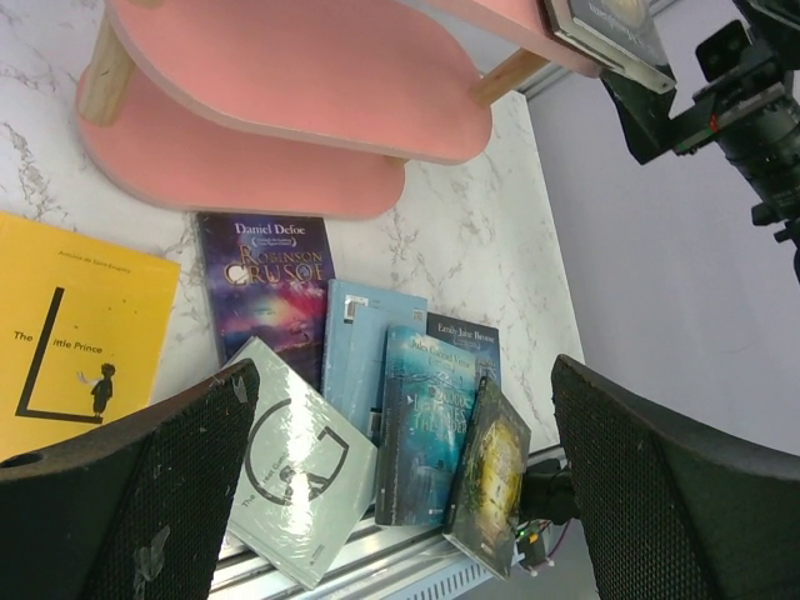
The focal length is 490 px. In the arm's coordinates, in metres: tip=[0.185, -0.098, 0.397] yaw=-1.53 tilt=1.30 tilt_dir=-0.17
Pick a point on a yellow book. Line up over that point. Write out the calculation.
Yellow book: at (84, 300)
Spot straight below the gripper: (143, 439)
Offset right in the picture ~ -0.068 m
Offset up in the picture ~ 0.114 m
Picture right, in the arm's axes = (cos(yaw), sin(yaw)) = (cos(-1.53), sin(-1.53)) = (0.041, -0.999)
Picture up, in the arm's axes = (-sin(yaw), cos(yaw)) = (0.999, 0.041)
Move = offset right * picture right + offset up * picture up = -0.068 * (0.041, -0.999) + 0.114 * (0.999, 0.041) = (0.111, 0.073) m
Target = tip + move = (0.185, -0.098) + (0.111, 0.073) = (0.296, -0.025) m
Distance to move = sqrt(0.111**2 + 0.073**2) = 0.133 m
Already lined up (within 0.02 m)? 0.133 >= 0.02, so no
